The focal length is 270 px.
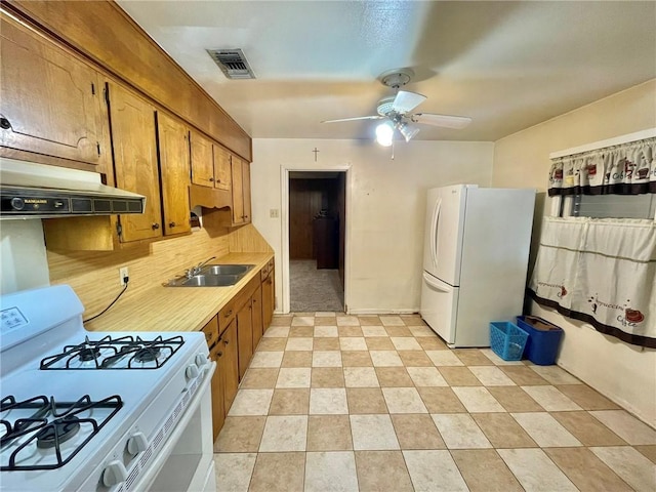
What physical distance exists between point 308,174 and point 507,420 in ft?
19.3

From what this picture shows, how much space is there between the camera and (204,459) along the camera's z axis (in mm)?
1229

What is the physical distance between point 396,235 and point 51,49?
3.43 m

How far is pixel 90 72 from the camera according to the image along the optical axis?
1177 millimetres

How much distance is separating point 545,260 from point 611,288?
64 centimetres

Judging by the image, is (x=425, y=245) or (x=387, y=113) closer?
(x=387, y=113)

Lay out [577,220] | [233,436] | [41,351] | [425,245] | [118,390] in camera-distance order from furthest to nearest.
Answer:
[425,245] > [577,220] > [233,436] > [41,351] > [118,390]

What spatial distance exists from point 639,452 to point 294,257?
22.2 ft

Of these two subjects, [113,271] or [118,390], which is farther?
[113,271]

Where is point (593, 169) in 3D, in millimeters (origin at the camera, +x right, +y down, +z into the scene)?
(2245, -644, 2311)

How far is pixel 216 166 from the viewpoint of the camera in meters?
2.49

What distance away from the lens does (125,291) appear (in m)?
1.76

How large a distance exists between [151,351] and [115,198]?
616 mm

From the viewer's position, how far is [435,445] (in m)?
1.76

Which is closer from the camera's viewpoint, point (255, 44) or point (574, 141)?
point (255, 44)

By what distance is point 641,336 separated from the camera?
1916 mm

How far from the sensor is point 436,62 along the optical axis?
5.58ft

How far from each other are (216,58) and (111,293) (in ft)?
5.11

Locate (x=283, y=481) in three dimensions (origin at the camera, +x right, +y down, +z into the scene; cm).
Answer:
(-25, 132, 153)

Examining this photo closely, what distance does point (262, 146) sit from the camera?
3574 mm

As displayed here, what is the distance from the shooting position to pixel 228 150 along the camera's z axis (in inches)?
109

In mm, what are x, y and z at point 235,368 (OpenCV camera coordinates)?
(-707, 934, 2088)

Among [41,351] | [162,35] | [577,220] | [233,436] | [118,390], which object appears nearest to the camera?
[118,390]
